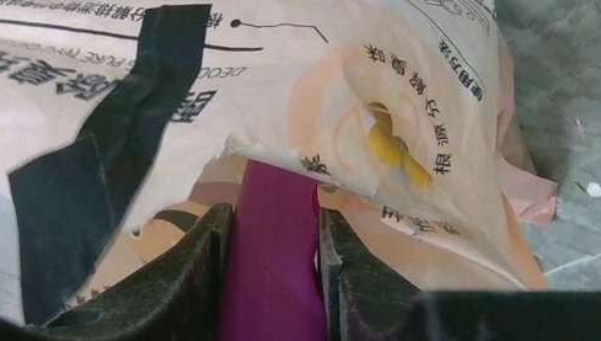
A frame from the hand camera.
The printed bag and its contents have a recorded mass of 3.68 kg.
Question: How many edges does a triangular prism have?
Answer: A triangular prism has nine edges.

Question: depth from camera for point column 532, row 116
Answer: About 241 mm.

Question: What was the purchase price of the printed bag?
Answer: The purchase price of the bag cannot be determined from the photo.

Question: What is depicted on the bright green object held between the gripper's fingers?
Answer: The object held between the fingers is magenta, not bright green, and no picture is visible on it.

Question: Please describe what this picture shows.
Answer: A gripper with dark fingers holds a magenta object at the opening of a pale, printed plastic bag that bears Chinese characters and lies on a grey surface.

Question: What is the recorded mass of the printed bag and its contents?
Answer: 3.68 kg

